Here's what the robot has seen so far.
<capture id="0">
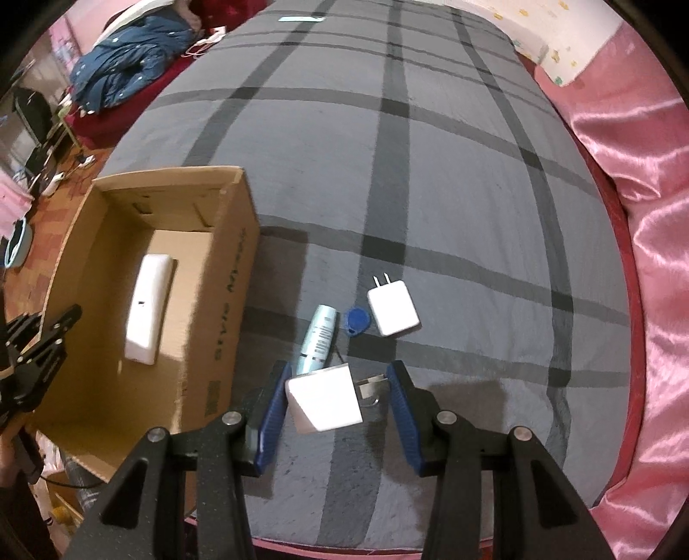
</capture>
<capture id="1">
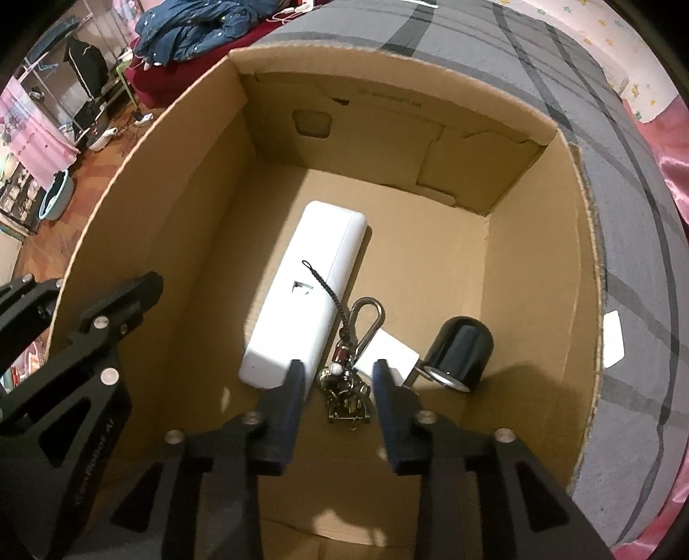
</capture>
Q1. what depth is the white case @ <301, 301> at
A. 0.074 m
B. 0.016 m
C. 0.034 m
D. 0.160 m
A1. D

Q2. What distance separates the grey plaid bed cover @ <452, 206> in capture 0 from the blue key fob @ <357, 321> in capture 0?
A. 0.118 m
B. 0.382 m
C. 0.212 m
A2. C

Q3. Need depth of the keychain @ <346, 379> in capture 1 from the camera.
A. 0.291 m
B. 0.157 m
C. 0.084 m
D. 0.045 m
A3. B

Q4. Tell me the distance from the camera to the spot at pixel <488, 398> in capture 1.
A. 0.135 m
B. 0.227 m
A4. A

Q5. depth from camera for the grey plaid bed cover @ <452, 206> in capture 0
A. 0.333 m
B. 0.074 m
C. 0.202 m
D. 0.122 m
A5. A

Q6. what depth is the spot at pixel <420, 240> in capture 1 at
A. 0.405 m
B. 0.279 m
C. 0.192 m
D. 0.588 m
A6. C

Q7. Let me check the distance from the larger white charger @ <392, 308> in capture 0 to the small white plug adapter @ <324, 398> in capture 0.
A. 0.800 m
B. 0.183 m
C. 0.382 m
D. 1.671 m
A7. B

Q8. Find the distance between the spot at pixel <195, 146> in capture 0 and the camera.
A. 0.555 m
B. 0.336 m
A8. B

